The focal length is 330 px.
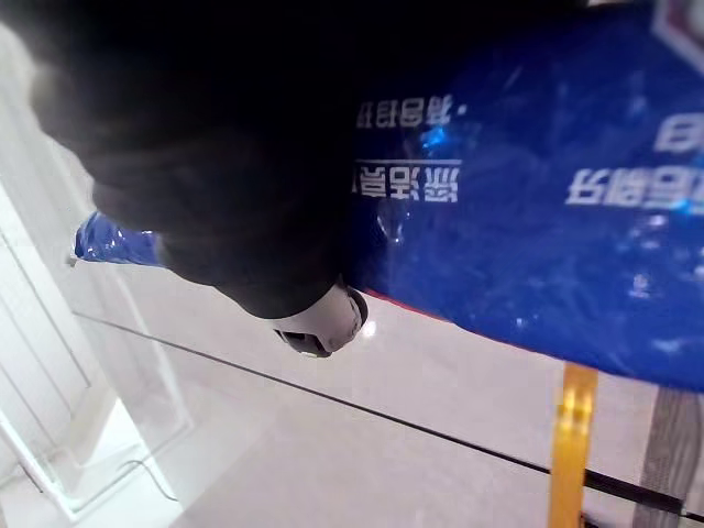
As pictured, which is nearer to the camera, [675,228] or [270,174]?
[675,228]

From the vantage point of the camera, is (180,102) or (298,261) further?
(298,261)

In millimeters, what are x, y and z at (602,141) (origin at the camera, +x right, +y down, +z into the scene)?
(39, -20, 50)

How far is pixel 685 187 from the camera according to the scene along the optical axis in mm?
44

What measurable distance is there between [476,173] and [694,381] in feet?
0.153

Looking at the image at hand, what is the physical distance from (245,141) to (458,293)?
0.053m

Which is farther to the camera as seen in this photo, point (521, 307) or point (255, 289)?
point (255, 289)

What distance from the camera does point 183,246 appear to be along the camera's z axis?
75 millimetres

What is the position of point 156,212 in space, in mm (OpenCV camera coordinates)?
(-39, -13, 68)

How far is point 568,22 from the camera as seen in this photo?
0.167 feet

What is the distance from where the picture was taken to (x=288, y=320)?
0.307 feet

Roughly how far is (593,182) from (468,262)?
0.024m

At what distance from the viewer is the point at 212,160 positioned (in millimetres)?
62

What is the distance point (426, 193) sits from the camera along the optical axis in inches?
2.78

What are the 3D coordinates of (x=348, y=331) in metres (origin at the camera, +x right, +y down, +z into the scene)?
(0.001, 0.018, 0.102)

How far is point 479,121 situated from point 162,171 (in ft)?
0.195

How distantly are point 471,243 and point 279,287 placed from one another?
4.6 centimetres

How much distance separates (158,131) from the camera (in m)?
0.057

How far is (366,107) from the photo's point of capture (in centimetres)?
7.0

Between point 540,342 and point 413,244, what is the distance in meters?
0.032

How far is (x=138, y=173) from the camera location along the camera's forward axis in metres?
0.062
